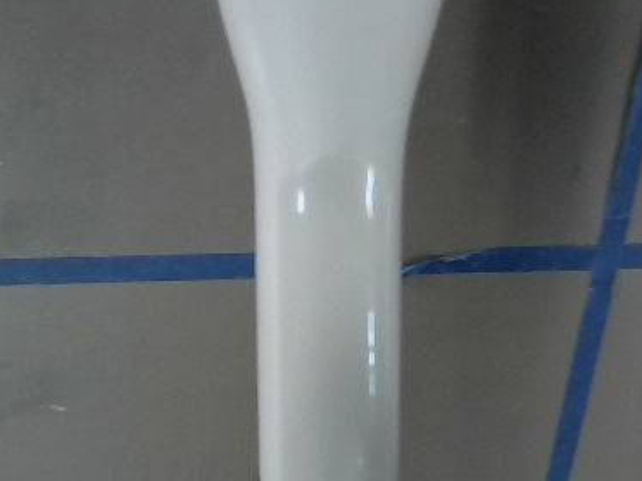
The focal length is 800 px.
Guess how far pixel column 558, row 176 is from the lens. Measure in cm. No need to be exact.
approx. 27 centimetres
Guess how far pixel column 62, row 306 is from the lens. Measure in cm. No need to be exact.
approx. 27 centimetres
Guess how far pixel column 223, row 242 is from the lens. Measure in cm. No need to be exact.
approx. 27 centimetres
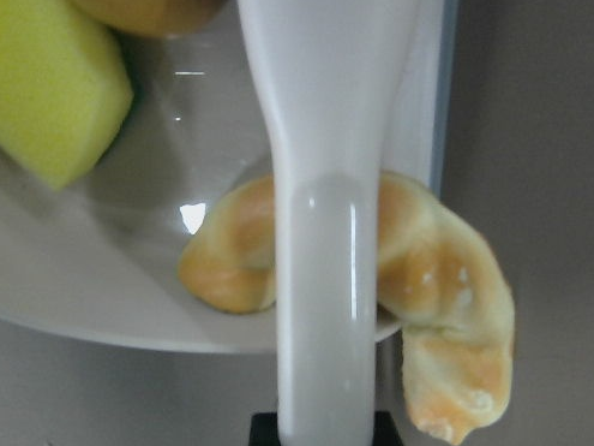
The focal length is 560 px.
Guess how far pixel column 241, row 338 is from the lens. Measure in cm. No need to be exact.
approx. 18 centimetres
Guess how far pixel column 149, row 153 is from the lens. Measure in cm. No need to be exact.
approx. 18 centimetres
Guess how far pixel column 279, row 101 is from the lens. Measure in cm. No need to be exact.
approx. 12 centimetres
